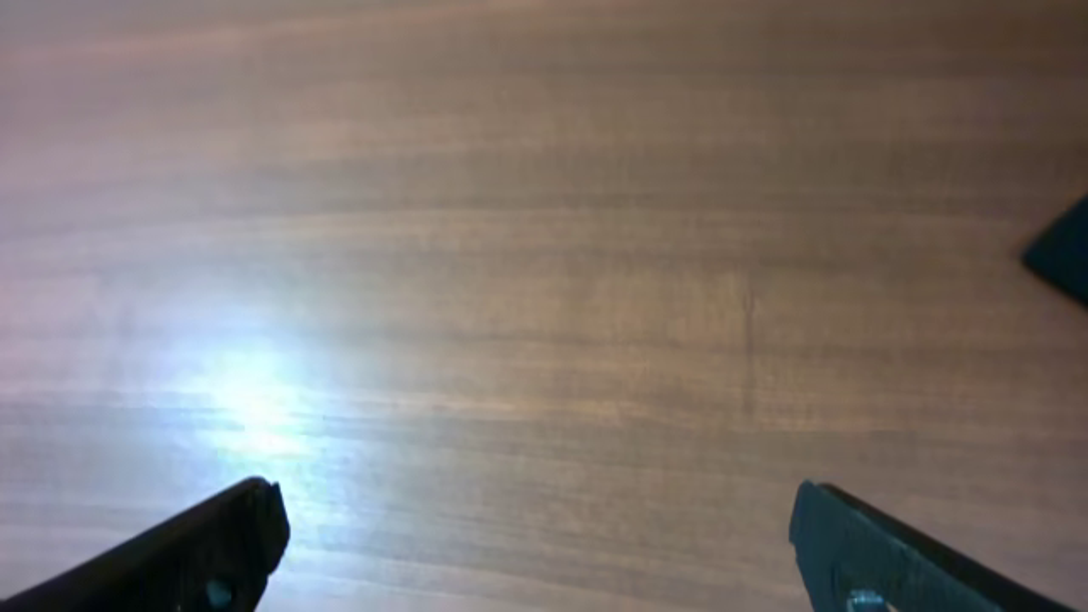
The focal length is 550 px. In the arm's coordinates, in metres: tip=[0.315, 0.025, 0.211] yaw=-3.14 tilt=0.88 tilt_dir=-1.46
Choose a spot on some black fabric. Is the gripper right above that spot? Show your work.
Black fabric: at (1056, 257)
Going straight down, the gripper lands at: (592, 547)
Offset right in the image ≈ 0.274 m
Offset up in the image ≈ 0.156 m
Image right, in the arm's axes = (cos(yaw), sin(yaw)) = (cos(-3.14), sin(-3.14)) = (-1.000, -0.002)
Image up, in the arm's axes = (-sin(yaw), cos(yaw)) = (0.002, -1.000)
Move = offset right × image right + offset up × image up = 0.274 × (-1.000, -0.002) + 0.156 × (0.002, -1.000) = (-0.274, -0.157) m
Target = tip + move = (0.315, 0.025) + (-0.274, -0.157) = (0.041, -0.132) m
Distance to move = √((-0.274)² + (-0.157)²) = 0.316 m
Lined up (within 0.02 m)? 0.316 ≥ 0.02, so no
